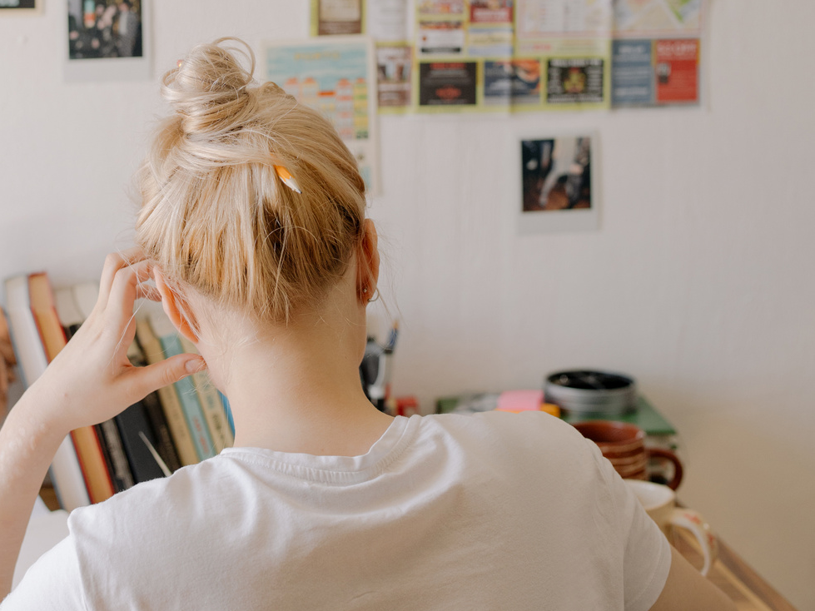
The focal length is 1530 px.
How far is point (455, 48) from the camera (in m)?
1.63
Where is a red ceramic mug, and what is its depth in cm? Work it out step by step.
Pixel: (629, 449)
Opposite edges: (579, 423), (683, 476)
Apparent span = √((683 - 579)² + (476 - 423)²) = 117 px
Actual span ≈ 10.8 cm
Distance from the camera = focal length · actual span / apparent span = 1530 · 10.8 / 117 = 141.2 cm
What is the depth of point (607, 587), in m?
0.98
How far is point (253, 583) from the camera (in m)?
0.91
